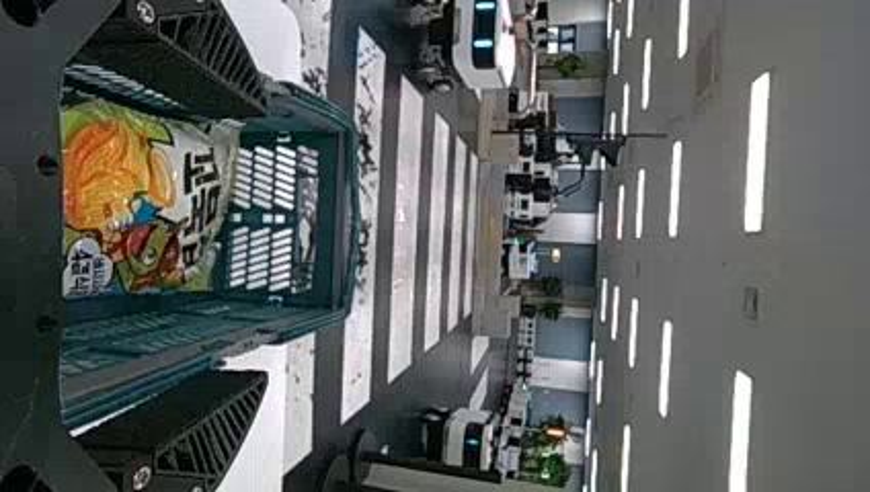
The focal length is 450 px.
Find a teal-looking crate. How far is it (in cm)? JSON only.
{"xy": [140, 363], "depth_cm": 24.3}
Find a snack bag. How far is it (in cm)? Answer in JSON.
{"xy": [146, 165], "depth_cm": 32.9}
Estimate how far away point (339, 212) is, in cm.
44.6
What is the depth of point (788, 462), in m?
2.877
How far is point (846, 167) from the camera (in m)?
2.495
